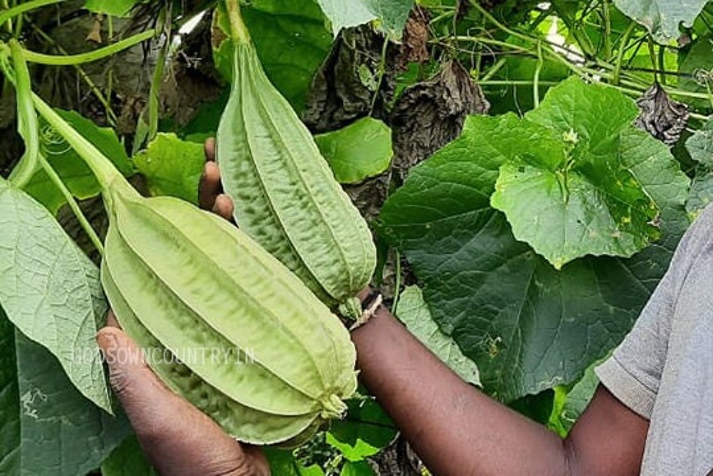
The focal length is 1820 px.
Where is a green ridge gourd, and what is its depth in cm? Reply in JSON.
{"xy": [218, 314], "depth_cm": 114.4}
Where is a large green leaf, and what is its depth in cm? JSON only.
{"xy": [512, 277], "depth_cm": 150.7}
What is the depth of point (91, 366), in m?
1.162
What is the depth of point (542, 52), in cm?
166.2
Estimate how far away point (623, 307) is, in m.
1.497
